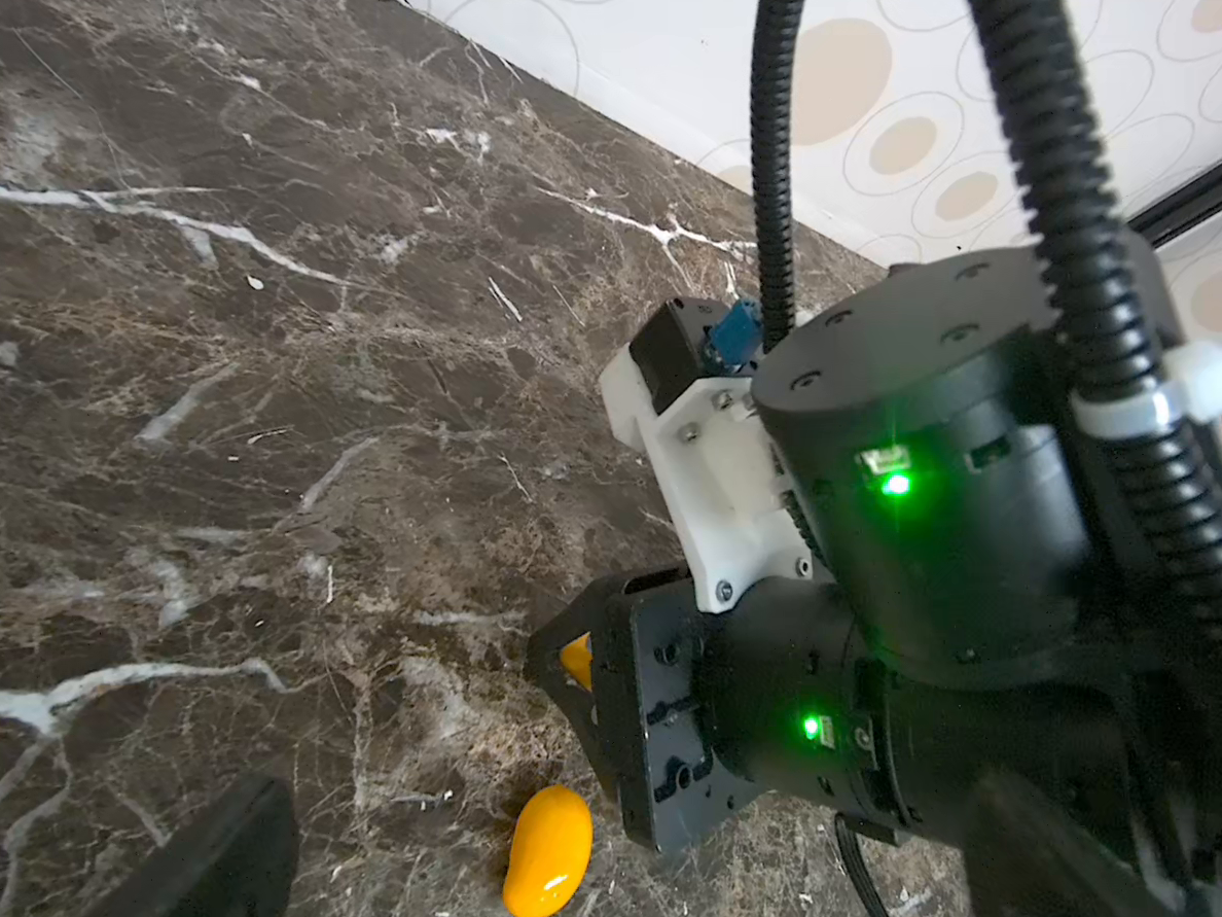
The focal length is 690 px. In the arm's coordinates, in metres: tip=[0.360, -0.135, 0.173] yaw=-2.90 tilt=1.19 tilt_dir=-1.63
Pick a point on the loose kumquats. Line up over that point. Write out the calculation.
Loose kumquats: at (550, 852)
Going straight down, the gripper lands at: (283, 897)
Offset right in the picture ≈ 0.077 m
Offset up in the picture ≈ 0.013 m
Picture right, in the arm's axes = (cos(yaw), sin(yaw)) = (cos(-2.90), sin(-2.90)) = (-0.971, -0.239)
Picture up, in the arm's axes = (-sin(yaw), cos(yaw)) = (0.239, -0.971)
Move = offset right × picture right + offset up × picture up = 0.077 × (-0.971, -0.239) + 0.013 × (0.239, -0.971) = (-0.072, -0.031) m
Goal = tip + move = (0.360, -0.135) + (-0.072, -0.031) = (0.288, -0.166) m
Distance to move = √((-0.072)² + (-0.031)²) = 0.078 m
Lined up before moving (within 0.02 m)? 0.078 ≥ 0.02, so no
